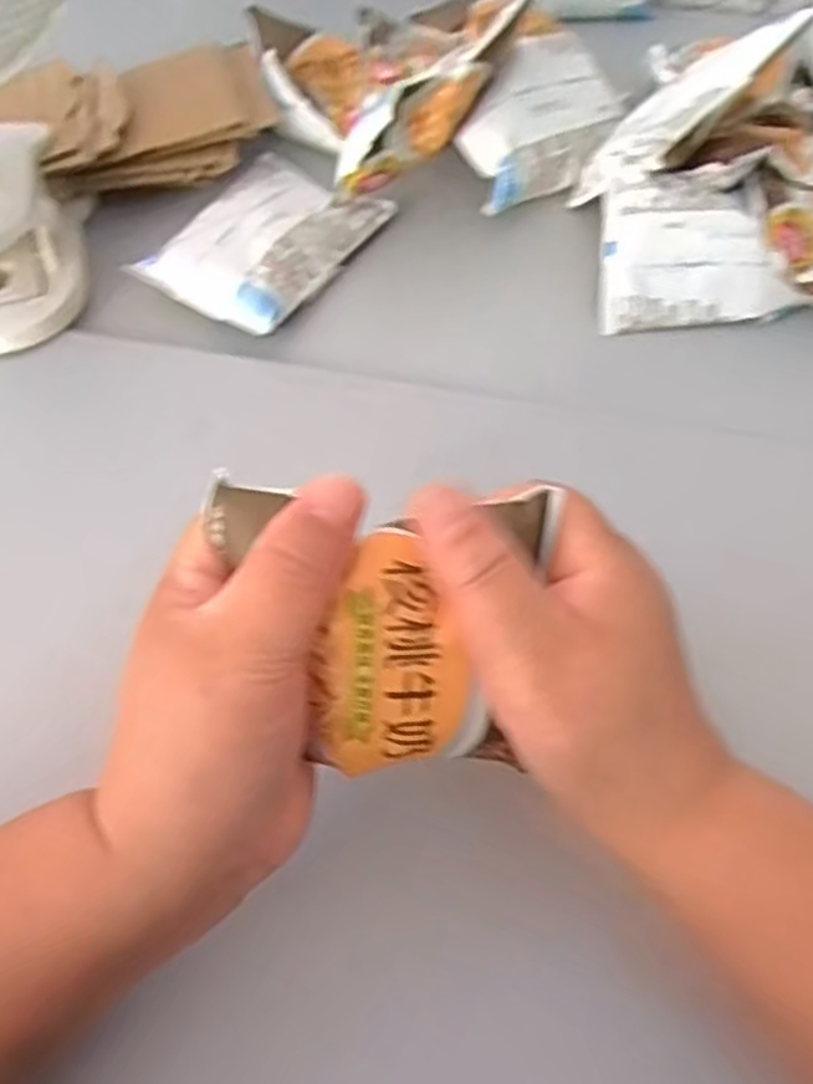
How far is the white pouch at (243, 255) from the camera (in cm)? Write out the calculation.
Endpoints: (123, 269), (396, 206)
True size ≈ 16.2 cm
Size in the image = √((396 − 123)² + (269 − 206)²) = 280 px
Focal length ≈ 870 px
Distance = focal length × true size / size in the image = 870 × 16.2 / 280 = 50.3 cm
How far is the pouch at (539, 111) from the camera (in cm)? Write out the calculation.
Endpoints: (592, 56), (483, 212)
True size ≈ 11.3 cm
Size in the image = √((592 − 483)² + (212 − 56)²) = 190 px
Distance = focal length × true size / size in the image = 870 × 11.3 / 190 = 51.7 cm
